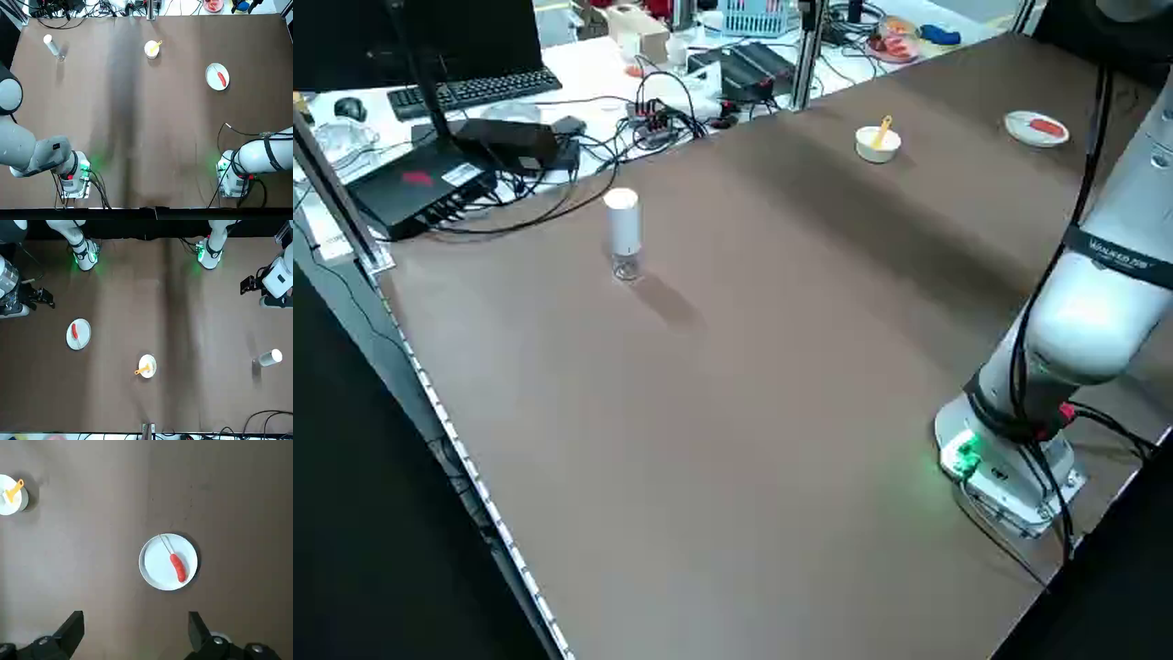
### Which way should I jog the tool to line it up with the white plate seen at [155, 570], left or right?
right

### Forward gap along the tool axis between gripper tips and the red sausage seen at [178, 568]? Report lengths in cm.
39.0

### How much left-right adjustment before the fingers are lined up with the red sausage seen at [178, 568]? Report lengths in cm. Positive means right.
+10.3

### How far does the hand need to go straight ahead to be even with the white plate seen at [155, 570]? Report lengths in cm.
42.0

